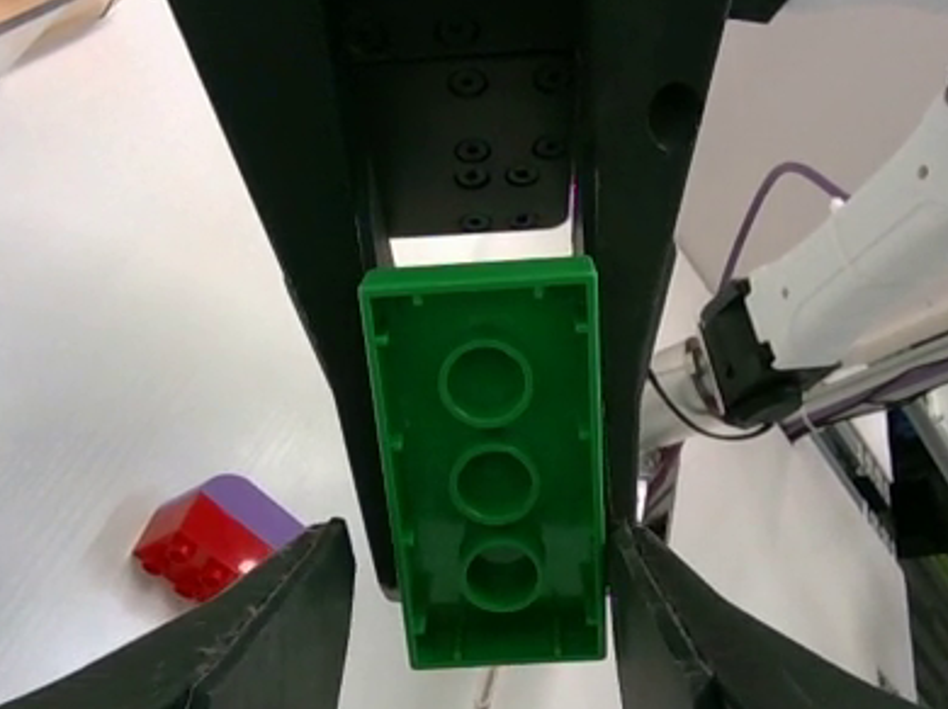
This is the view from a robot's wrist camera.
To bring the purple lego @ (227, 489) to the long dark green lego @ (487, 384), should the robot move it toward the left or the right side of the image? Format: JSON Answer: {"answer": "right"}
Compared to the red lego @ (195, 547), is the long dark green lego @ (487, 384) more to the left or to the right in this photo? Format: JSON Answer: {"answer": "right"}
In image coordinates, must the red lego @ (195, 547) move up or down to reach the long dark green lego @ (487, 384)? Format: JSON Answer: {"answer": "up"}
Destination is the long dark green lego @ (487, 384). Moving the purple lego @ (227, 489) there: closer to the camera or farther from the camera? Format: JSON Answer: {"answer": "closer"}
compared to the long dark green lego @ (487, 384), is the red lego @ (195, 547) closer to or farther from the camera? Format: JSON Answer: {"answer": "farther"}
